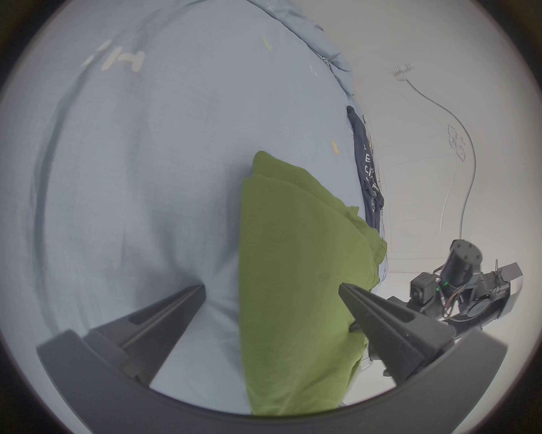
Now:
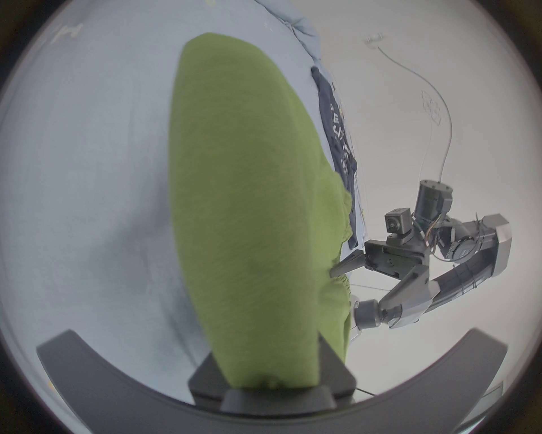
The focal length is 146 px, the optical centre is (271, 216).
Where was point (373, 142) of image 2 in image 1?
[400, 178]
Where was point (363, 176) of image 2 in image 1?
[389, 211]
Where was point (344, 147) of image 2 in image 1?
[373, 185]
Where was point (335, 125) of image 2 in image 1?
[367, 164]
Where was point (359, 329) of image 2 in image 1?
[371, 360]
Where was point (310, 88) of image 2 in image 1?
[347, 132]
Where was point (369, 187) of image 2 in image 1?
[394, 222]
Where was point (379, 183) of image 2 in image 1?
[403, 219]
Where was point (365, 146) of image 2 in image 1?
[392, 181]
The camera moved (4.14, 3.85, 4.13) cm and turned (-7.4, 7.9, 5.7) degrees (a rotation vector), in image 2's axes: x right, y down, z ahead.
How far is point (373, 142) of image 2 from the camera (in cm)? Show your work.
Same point in image 1: (400, 178)
Lens distortion: too large to triangulate
Depth by eye: about 65.7 cm
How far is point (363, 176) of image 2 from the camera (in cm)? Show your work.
Same point in image 1: (389, 211)
Lens distortion: too large to triangulate
Depth by eye: about 72.1 cm
